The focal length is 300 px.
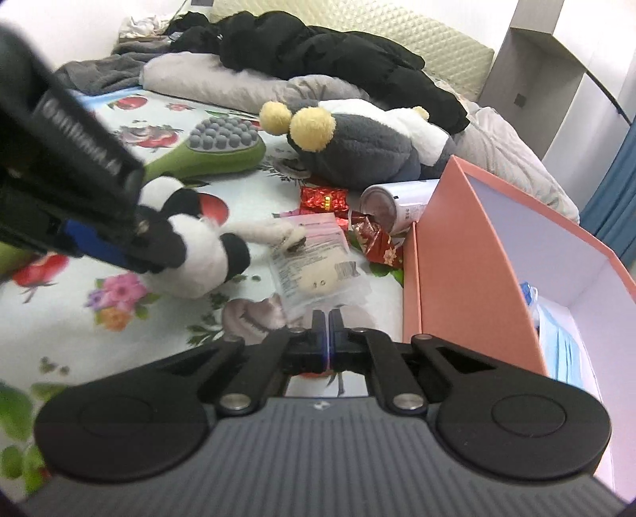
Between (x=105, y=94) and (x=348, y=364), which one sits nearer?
(x=348, y=364)

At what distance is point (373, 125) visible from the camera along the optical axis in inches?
12.38

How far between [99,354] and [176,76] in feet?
1.932

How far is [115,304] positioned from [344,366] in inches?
7.05

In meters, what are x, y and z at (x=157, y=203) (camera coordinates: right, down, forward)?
(-0.114, -0.031, 0.179)

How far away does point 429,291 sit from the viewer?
219 mm

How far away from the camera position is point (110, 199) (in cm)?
7.1

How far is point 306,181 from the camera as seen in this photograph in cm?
38.5

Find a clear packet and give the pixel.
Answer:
(318,259)

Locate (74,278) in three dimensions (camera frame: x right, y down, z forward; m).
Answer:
(-0.203, 0.025, 0.176)

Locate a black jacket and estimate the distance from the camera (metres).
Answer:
(318, 52), 0.528 metres

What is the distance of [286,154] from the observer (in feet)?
1.400

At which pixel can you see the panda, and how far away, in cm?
(195,255), 16.0 cm

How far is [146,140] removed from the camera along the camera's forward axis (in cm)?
35.5

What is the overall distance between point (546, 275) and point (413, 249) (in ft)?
0.705

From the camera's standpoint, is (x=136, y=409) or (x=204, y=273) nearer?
(x=136, y=409)

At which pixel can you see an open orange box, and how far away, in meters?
(457, 259), 0.190 meters

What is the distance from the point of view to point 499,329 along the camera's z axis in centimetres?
11.8

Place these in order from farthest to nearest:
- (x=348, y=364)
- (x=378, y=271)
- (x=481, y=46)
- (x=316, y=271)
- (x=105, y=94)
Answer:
1. (x=481, y=46)
2. (x=105, y=94)
3. (x=378, y=271)
4. (x=316, y=271)
5. (x=348, y=364)

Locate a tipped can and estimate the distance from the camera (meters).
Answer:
(394, 203), 0.301 meters

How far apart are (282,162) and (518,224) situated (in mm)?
321

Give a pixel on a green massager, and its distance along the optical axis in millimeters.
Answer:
(207, 159), 309 millimeters

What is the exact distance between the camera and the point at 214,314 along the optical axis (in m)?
0.204
